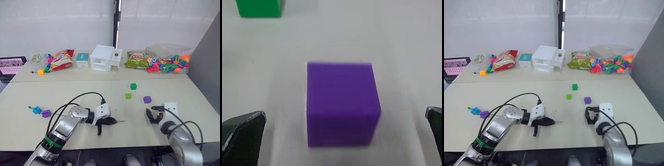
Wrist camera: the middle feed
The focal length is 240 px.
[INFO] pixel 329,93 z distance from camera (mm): 93
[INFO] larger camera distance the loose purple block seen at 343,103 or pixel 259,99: pixel 259,99
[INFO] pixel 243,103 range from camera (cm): 11.9
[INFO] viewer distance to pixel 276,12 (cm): 17.1
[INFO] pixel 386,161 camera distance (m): 0.104
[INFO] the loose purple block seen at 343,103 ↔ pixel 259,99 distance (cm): 5.2
